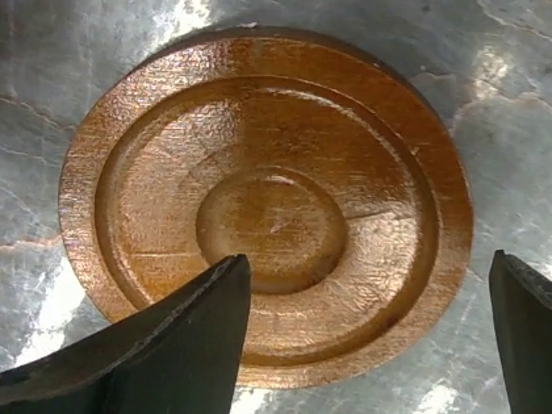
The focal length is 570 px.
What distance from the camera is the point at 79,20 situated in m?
0.142

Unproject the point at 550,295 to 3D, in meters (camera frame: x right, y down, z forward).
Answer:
(0.053, 0.017, 0.104)

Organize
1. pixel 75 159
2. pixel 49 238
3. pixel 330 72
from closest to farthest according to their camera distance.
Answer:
pixel 330 72
pixel 75 159
pixel 49 238

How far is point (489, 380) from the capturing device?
0.187 m

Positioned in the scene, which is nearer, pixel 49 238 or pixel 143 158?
pixel 143 158

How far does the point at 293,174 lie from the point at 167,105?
3.5 centimetres

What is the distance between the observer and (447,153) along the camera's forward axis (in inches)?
5.48

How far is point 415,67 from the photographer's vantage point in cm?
13.8

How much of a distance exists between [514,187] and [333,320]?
6.6 centimetres

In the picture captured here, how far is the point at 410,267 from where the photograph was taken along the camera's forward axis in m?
0.158

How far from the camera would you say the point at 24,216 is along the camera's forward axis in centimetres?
17.1

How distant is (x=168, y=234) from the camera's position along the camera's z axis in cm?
16.0

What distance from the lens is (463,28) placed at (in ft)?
0.433

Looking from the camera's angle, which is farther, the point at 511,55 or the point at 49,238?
the point at 49,238

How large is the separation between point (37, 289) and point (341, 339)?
0.092m

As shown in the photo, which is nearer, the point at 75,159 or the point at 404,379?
the point at 75,159

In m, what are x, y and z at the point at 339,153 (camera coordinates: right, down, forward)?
(0.017, -0.014, 0.144)

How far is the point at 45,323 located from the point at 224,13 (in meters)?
0.113

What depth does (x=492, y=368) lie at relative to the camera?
0.184 meters

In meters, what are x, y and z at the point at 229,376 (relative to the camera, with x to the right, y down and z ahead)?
(-0.010, 0.038, 0.130)

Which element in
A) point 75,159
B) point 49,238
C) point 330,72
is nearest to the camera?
point 330,72

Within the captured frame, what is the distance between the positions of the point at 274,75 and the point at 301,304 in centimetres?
6.9
